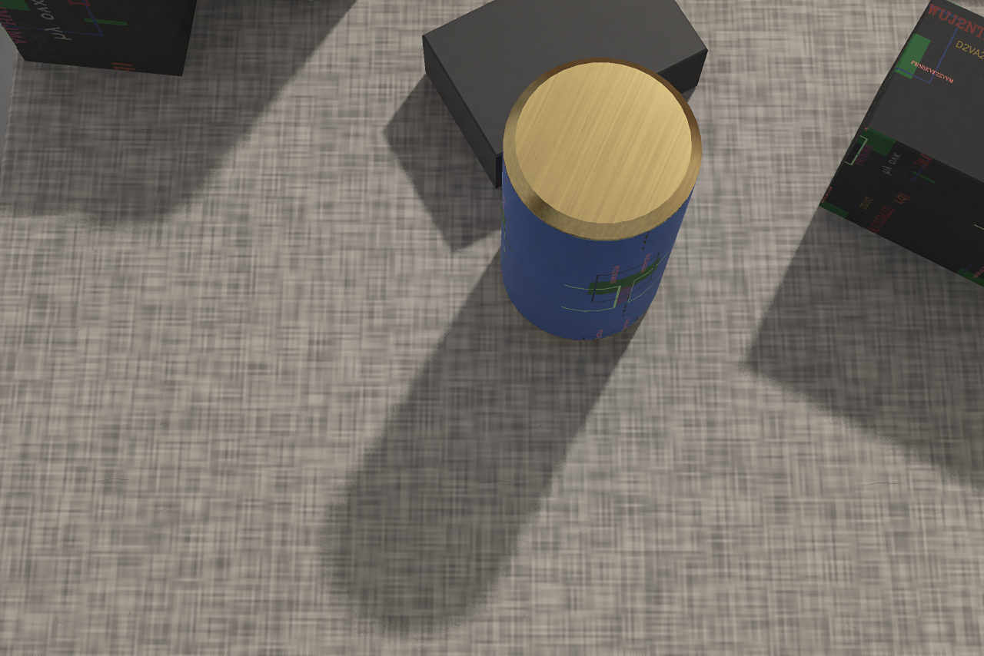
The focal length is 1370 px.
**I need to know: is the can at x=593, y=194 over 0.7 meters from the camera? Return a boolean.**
false

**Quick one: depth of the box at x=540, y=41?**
I'd say 0.560 meters.

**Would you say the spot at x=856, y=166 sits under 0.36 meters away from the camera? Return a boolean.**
false

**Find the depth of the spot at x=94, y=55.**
The spot at x=94, y=55 sits about 0.581 meters away.

